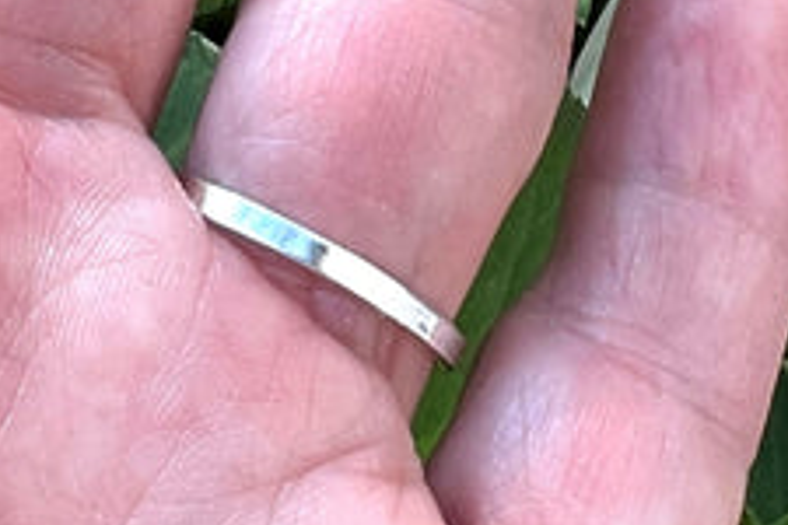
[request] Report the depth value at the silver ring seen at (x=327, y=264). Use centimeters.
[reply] About 26.2 centimeters.
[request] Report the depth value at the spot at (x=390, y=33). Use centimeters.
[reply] About 26.5 centimeters.
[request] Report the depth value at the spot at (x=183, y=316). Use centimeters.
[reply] About 25.9 centimeters.
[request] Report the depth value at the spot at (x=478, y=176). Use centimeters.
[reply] About 26.7 centimeters.
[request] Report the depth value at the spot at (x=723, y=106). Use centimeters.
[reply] About 26.9 centimeters.
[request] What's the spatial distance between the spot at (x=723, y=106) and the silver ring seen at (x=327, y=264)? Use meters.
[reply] It comes to 0.030 meters.
